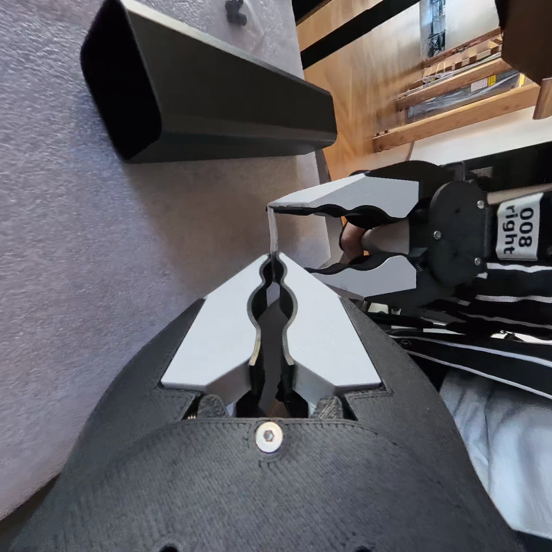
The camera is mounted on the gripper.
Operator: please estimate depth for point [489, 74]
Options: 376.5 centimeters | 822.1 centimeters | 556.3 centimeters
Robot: 376.5 centimeters
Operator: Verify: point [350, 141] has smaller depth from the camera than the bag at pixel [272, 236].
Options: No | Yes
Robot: No
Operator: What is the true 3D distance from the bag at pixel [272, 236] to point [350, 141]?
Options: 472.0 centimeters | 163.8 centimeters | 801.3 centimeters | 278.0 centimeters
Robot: 278.0 centimeters
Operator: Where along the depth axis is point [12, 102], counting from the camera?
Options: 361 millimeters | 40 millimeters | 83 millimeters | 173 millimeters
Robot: 83 millimeters
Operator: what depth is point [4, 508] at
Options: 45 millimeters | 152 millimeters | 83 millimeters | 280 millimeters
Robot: 83 millimeters
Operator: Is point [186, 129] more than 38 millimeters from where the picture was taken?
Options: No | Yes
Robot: Yes
